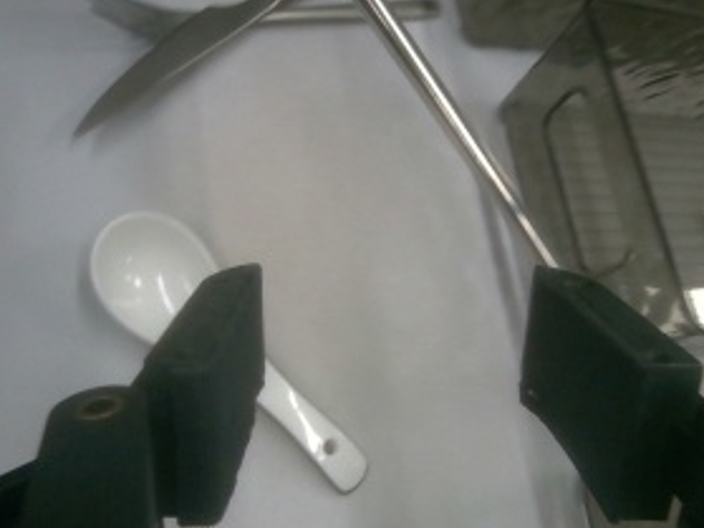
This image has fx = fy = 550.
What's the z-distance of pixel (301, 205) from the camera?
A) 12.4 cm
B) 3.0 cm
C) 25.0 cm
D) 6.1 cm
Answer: C
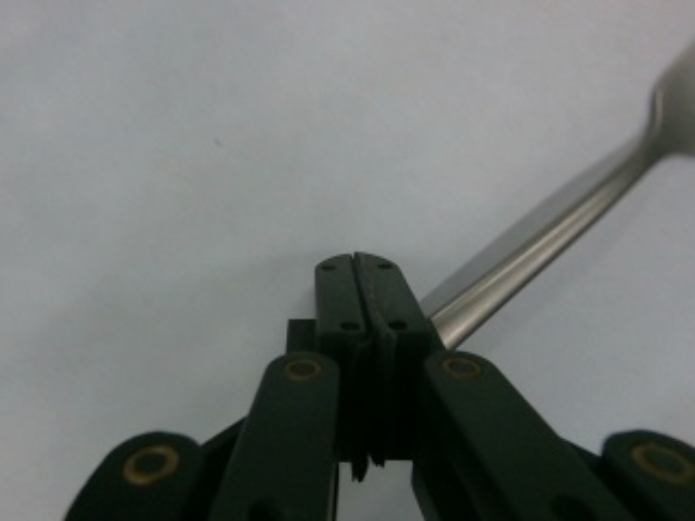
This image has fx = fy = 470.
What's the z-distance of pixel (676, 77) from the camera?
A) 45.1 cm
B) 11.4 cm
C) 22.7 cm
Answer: B
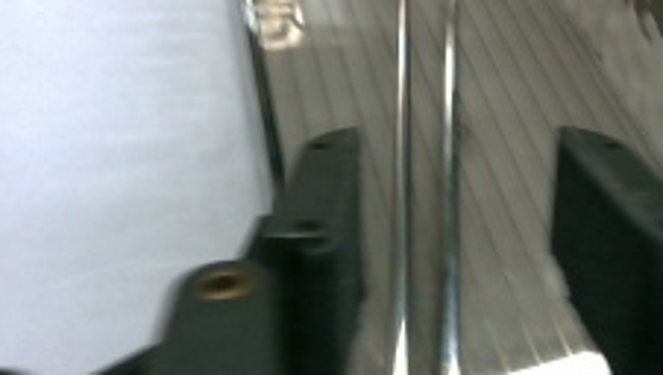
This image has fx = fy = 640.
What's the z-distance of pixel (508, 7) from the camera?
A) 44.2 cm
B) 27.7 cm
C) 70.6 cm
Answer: B
